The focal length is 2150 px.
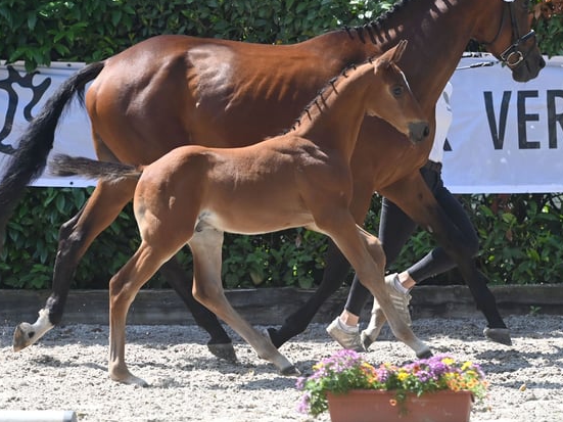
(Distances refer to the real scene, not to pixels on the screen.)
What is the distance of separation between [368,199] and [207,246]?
1.21 m

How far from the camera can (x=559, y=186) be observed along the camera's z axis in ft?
49.6

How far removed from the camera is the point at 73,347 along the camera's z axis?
13.1 m

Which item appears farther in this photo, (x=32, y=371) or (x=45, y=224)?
(x=45, y=224)

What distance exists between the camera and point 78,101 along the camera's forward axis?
1513 cm

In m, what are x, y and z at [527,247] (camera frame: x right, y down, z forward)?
(1.76, 0.26, 15.41)

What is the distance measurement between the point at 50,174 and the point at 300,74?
89.5 inches

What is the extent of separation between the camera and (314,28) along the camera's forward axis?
1497cm

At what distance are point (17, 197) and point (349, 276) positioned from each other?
416 centimetres

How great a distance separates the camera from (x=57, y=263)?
12.3 m

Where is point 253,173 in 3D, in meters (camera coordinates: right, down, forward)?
(-0.13, -0.18, 10.15)

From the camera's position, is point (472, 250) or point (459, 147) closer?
point (472, 250)

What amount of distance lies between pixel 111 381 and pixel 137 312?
4333 millimetres

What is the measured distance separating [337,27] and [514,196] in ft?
6.01

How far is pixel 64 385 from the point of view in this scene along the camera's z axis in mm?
10560

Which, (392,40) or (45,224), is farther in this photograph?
(45,224)

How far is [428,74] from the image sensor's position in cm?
1220

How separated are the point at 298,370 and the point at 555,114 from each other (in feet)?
15.6

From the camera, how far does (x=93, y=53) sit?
15.2 meters

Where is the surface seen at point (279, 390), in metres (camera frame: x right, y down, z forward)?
(-0.01, 0.87, 10.37)

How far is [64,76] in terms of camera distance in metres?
15.1
